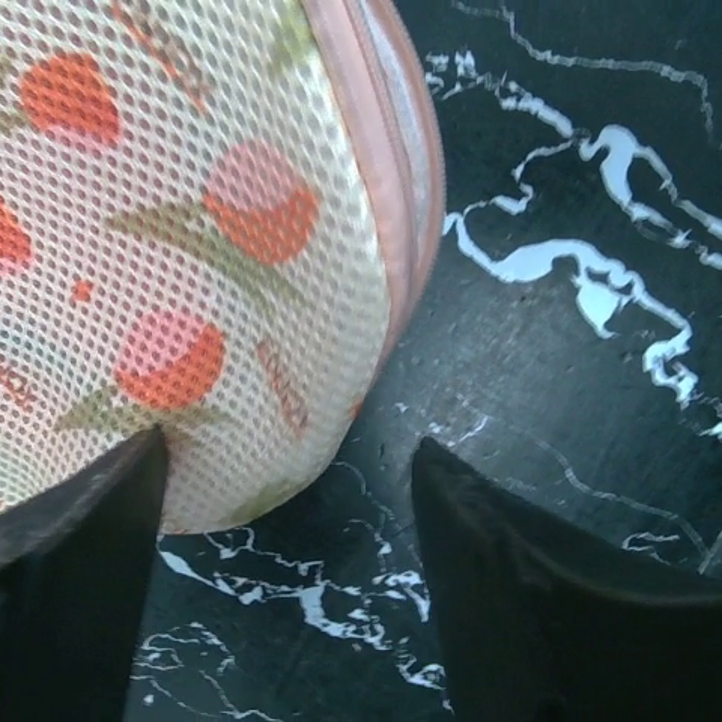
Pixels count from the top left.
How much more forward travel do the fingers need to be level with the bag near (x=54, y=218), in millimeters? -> Roughly 32 millimeters.
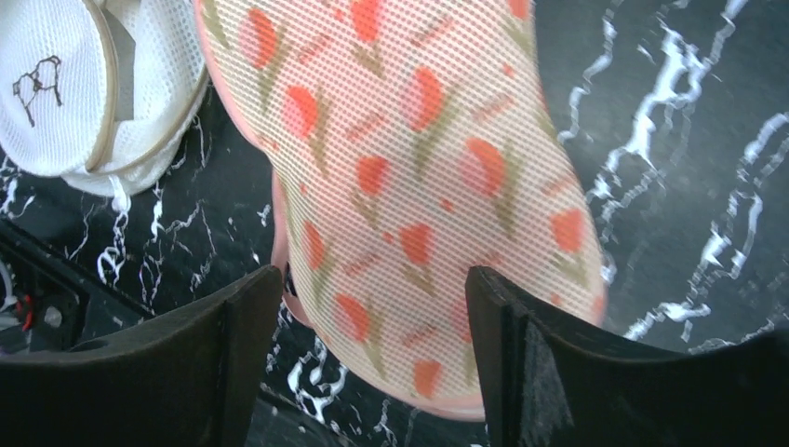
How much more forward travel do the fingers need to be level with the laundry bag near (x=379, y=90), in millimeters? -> Roughly 100 millimeters.
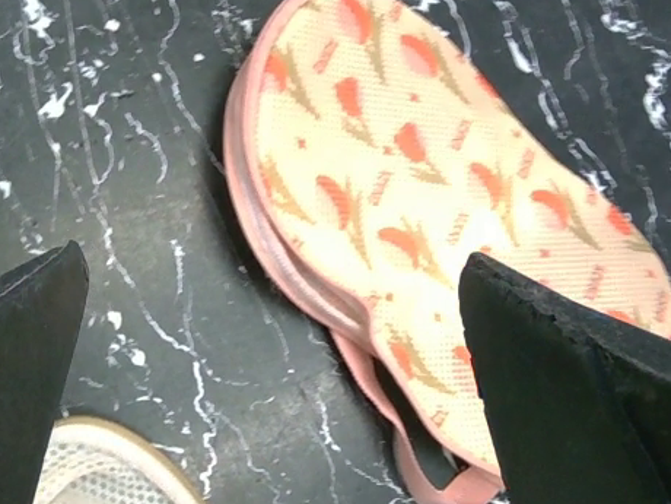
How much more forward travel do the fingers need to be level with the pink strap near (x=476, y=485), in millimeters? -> Roughly 14 millimeters.
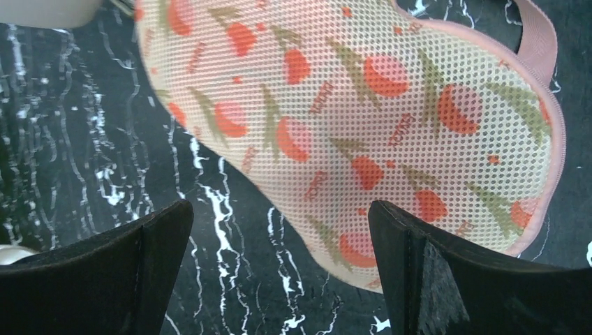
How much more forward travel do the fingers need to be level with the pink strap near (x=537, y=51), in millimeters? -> Roughly 89 millimeters.
